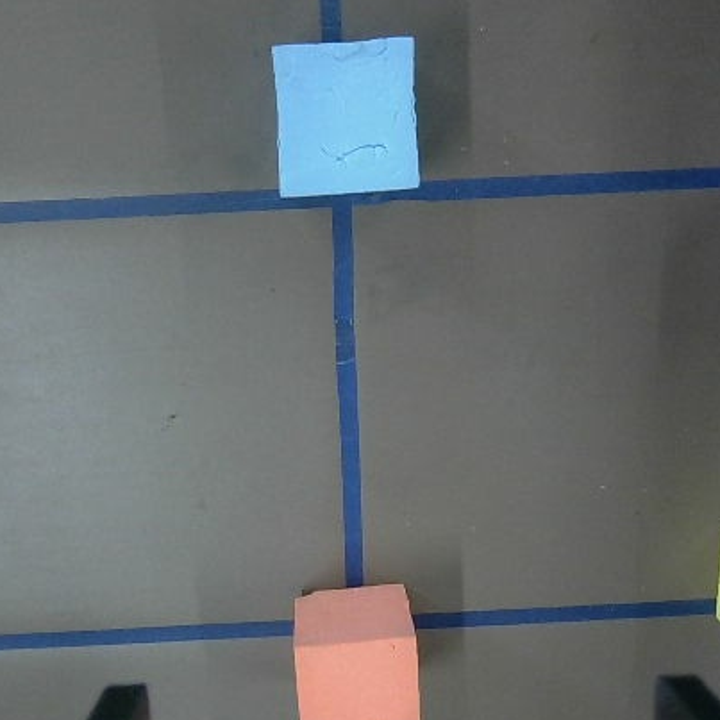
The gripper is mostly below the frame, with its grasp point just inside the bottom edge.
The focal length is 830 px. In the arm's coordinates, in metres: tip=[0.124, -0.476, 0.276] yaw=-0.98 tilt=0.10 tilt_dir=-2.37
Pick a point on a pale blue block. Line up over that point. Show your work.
Pale blue block: at (345, 100)
Where the gripper would land: (349, 400)
Error right in the image ≈ -0.001 m
Error up in the image ≈ 0.140 m
Image right, in the arm's axes = (cos(yaw), sin(yaw)) = (cos(-0.98), sin(-0.98)) = (0.557, -0.830)
Image up, in the arm's axes = (-sin(yaw), cos(yaw)) = (0.830, 0.557)
Move = error right * image right + error up * image up = -0.001 * (0.557, -0.830) + 0.140 * (0.830, 0.557) = (0.116, 0.079) m
Goal = tip + move = (0.124, -0.476) + (0.116, 0.079) = (0.240, -0.397) m
Length of the move = sqrt(0.116^2 + 0.079^2) = 0.140 m
Lined up before the move (within 0.02 m)? 0.140 >= 0.02, so no
